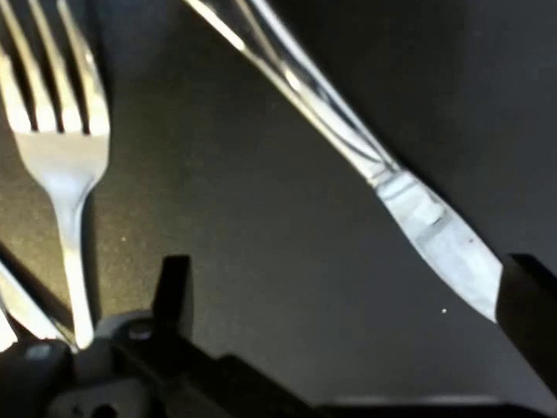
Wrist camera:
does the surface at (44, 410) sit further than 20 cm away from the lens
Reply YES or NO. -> NO.
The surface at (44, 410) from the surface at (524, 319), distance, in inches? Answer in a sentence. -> The segment joining the surface at (44, 410) and the surface at (524, 319) has a length of 4.6 in.
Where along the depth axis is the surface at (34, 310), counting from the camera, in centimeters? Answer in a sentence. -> The distance between the lens and the surface at (34, 310) is 18.6 cm.
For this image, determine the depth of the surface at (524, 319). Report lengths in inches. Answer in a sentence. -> Measured from the camera, the surface at (524, 319) is 5.9 in away.
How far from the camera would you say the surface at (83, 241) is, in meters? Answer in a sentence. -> The surface at (83, 241) sits 0.173 m from the camera.
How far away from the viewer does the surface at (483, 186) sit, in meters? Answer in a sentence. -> Looking through the camera, the surface at (483, 186) is about 0.176 m away.
